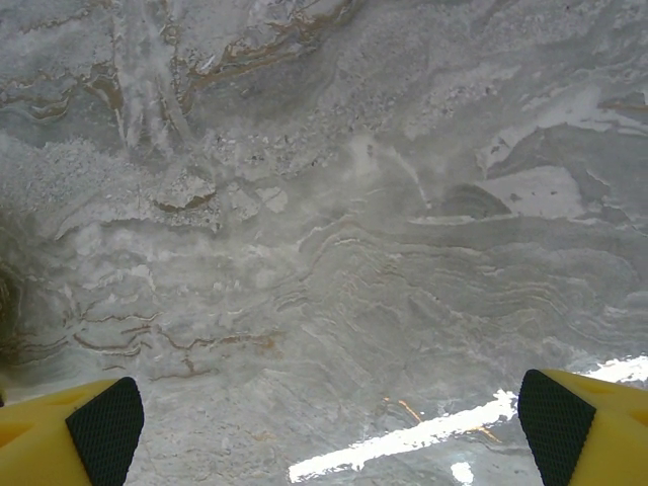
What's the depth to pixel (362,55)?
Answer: I'd estimate 168 mm.
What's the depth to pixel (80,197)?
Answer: I'd estimate 231 mm.
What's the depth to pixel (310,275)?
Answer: I'd estimate 183 mm.
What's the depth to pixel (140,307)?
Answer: I'd estimate 221 mm.
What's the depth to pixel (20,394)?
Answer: I'd estimate 262 mm.
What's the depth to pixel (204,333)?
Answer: I'd estimate 207 mm.
